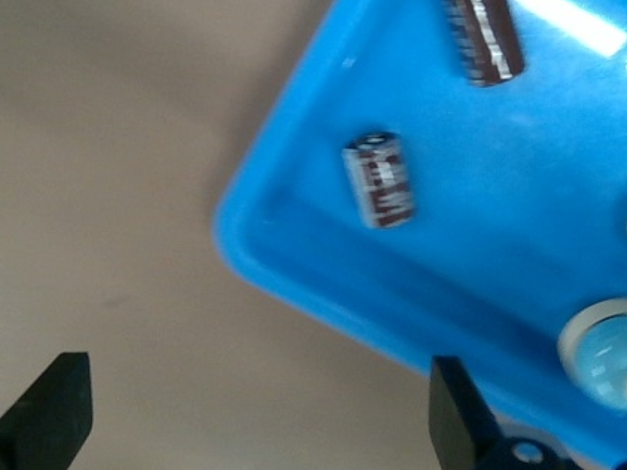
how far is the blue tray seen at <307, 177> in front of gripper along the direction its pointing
17.7 centimetres
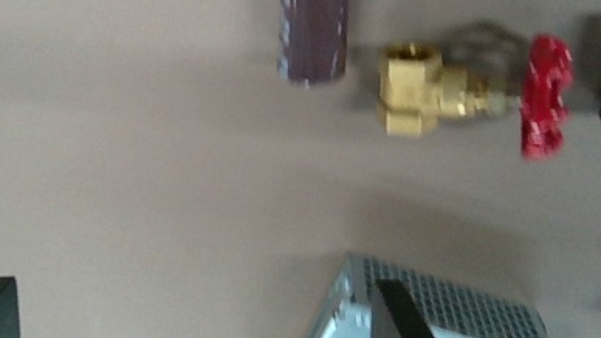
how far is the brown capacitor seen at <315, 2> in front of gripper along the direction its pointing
8.4 centimetres
